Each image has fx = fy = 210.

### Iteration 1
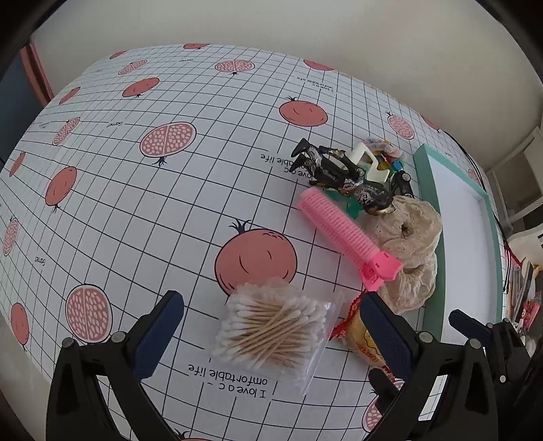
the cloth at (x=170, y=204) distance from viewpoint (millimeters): 183

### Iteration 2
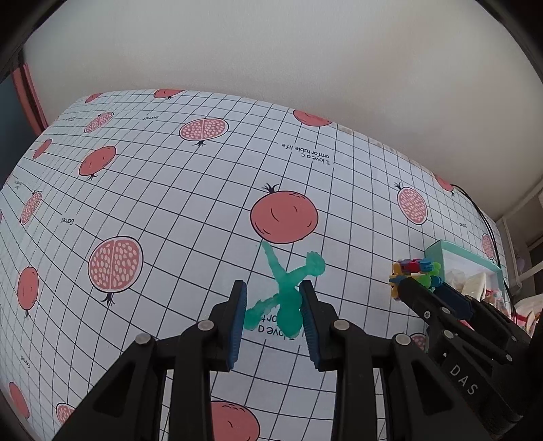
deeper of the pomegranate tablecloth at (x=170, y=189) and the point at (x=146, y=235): pomegranate tablecloth at (x=170, y=189)
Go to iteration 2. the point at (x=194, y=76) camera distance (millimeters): 350
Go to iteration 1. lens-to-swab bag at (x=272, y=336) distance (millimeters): 133

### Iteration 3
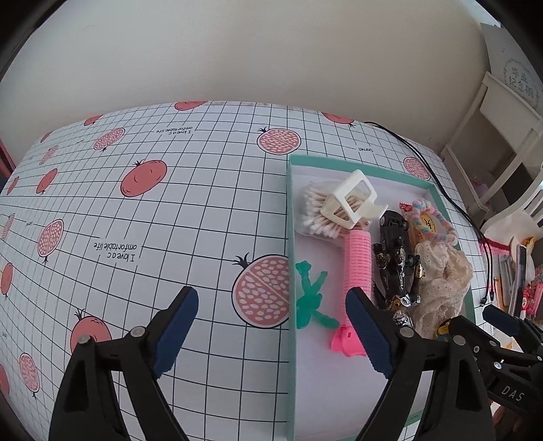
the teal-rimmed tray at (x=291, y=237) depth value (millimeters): 184
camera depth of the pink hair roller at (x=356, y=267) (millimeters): 160
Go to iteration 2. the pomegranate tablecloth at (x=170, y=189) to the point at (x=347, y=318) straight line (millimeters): 226
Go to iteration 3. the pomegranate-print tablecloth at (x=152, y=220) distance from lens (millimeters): 205
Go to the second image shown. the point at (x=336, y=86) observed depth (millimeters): 311
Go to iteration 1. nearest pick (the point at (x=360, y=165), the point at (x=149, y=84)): point at (x=360, y=165)
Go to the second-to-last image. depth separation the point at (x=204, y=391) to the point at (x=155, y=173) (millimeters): 173
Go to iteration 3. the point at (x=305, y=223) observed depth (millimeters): 182
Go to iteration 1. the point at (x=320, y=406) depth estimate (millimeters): 137
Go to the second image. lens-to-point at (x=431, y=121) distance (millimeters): 282
